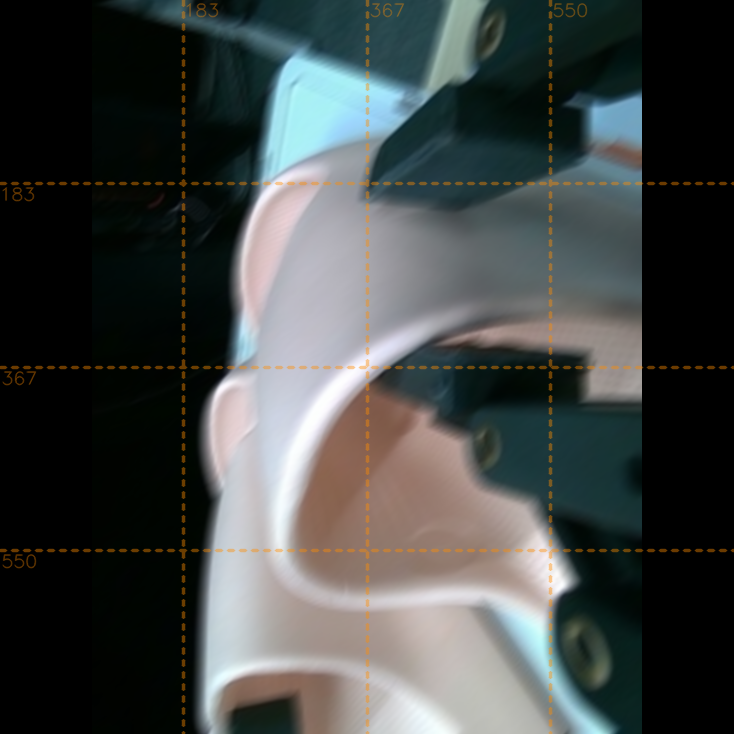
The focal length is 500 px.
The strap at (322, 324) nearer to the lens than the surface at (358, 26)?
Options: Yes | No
Yes

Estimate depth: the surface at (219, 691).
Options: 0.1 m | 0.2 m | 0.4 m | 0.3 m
0.2 m

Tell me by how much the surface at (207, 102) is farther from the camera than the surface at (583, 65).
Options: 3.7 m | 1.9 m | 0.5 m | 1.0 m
1.9 m

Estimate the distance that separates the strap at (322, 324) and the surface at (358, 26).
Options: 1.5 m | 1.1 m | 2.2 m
1.5 m

